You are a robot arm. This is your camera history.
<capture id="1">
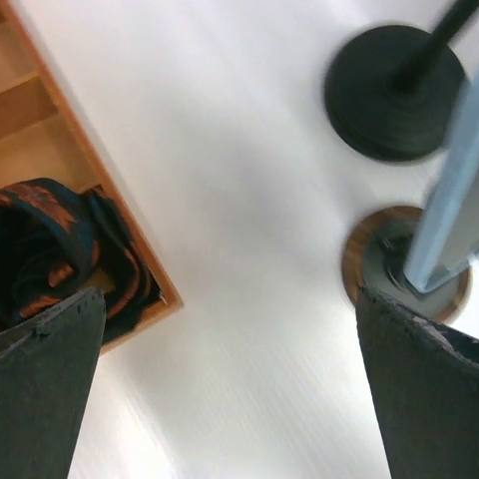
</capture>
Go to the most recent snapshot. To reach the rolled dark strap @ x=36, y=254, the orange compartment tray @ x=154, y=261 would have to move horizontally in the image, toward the left.
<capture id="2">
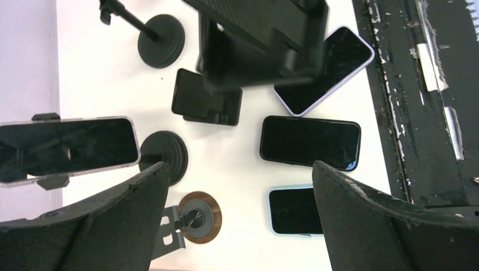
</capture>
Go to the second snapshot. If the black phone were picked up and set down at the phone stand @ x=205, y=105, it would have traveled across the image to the left.
